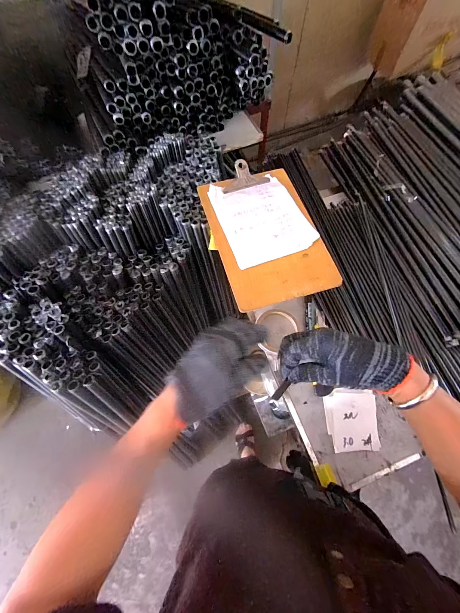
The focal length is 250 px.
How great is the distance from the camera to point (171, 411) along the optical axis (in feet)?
0.899

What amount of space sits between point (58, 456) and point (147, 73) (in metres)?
1.545

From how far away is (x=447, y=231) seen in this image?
0.575 m

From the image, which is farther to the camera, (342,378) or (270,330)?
(270,330)

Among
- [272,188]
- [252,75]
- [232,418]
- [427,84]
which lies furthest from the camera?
[232,418]

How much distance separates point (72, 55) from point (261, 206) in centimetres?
75.1

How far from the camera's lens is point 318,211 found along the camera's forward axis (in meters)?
0.615

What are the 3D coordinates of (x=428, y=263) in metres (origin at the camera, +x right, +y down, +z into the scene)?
(0.414, -0.090, 0.531)

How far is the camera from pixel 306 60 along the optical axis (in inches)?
60.10

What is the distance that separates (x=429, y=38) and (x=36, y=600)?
7.905ft

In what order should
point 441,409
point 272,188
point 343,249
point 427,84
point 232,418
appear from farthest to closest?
point 232,418 → point 427,84 → point 343,249 → point 272,188 → point 441,409

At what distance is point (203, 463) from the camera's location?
1.139m

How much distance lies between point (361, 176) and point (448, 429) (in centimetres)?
59.7

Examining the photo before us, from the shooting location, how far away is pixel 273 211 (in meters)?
0.498

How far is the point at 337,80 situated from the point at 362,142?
4.768 ft

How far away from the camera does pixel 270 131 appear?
189.6 centimetres

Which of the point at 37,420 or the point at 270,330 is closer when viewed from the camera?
the point at 270,330

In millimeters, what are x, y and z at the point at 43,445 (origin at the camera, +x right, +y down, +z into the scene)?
(-880, 655, 1198)

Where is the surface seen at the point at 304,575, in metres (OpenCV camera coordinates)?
(0.087, 0.314, 0.296)

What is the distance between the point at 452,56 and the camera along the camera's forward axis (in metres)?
1.627

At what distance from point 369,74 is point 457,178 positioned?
4.825 feet

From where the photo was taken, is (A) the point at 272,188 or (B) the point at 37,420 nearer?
(A) the point at 272,188

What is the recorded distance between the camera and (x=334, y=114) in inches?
73.34
